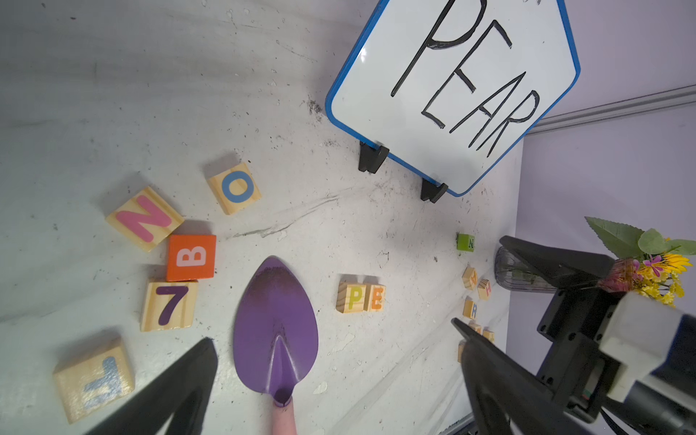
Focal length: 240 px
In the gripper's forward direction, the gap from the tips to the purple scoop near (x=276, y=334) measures 8 centimetres.
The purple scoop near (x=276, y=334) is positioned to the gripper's left.
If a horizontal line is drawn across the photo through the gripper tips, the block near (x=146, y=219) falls above it.
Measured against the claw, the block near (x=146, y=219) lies left.
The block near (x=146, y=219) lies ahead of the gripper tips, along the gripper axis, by 8 centimetres.
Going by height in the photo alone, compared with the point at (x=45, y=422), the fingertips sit higher.
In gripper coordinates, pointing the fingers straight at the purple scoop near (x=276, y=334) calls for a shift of 6 centimetres left and 9 centimetres down.
